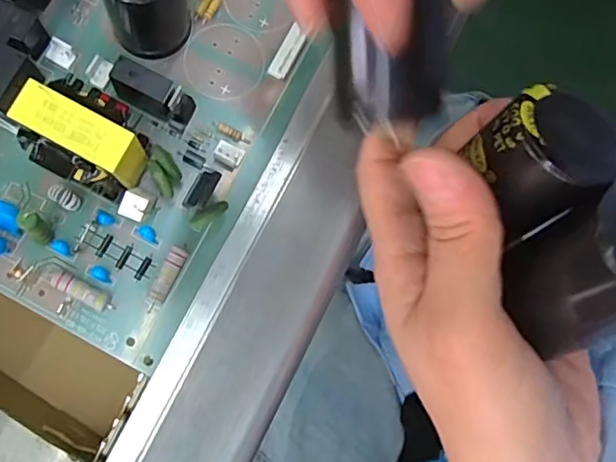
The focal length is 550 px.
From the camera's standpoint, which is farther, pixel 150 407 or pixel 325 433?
pixel 325 433

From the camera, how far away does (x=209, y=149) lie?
230mm

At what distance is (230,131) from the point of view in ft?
0.76

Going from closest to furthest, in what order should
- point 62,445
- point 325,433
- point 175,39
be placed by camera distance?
point 175,39 → point 62,445 → point 325,433

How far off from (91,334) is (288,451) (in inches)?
7.88

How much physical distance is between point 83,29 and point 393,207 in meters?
0.15

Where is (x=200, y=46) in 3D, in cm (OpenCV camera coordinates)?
(-4.8, -8.2, 23.5)

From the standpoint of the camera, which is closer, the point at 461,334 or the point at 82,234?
the point at 461,334

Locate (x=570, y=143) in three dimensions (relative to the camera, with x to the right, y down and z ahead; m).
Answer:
(0.071, -0.025, 0.163)

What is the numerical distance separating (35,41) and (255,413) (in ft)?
0.58

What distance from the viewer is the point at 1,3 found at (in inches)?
7.94

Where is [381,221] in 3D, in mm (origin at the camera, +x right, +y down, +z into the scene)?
(25, -4, 198)

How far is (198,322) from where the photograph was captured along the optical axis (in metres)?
0.21

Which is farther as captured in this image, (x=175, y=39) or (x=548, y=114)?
(x=175, y=39)

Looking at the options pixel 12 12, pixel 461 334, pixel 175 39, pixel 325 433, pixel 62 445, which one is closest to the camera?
pixel 461 334

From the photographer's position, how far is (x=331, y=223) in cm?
22.5

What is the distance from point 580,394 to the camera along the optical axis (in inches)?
7.85

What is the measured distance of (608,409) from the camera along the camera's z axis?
20.6cm

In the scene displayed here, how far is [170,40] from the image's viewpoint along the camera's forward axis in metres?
0.23

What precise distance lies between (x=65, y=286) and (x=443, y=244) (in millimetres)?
141

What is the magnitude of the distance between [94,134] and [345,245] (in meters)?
0.11

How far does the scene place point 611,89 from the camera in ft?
4.21

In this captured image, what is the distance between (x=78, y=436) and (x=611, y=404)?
0.24 m
